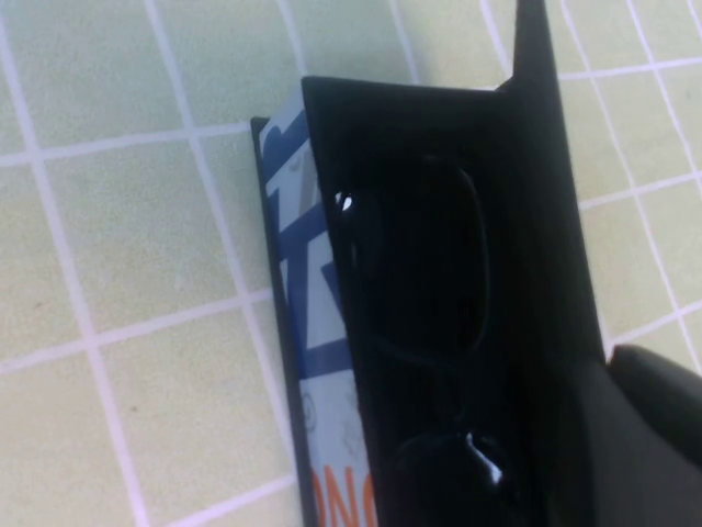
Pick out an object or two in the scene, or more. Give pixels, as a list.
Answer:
- black glasses (430, 288)

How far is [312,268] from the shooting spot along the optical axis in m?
0.160

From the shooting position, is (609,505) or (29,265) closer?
(609,505)

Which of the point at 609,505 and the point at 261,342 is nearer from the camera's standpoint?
the point at 609,505

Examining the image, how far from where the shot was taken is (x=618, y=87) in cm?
25.7

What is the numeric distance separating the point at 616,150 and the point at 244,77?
141 mm

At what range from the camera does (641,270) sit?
0.238 meters

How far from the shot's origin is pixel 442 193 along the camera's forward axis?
0.598 feet

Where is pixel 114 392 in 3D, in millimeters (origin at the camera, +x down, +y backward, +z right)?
(27, -160, -56)

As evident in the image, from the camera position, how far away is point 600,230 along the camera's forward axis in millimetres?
235

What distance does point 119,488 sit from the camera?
156 millimetres

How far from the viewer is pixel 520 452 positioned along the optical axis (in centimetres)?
16.9

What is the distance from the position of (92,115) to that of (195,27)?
0.041 m

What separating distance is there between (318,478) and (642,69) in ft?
0.679

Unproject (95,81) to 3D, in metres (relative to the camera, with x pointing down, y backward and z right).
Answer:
(-0.051, -0.175, -0.066)

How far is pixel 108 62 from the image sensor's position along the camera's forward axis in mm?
178

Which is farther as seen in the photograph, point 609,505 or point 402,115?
point 402,115

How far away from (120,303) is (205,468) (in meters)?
0.046
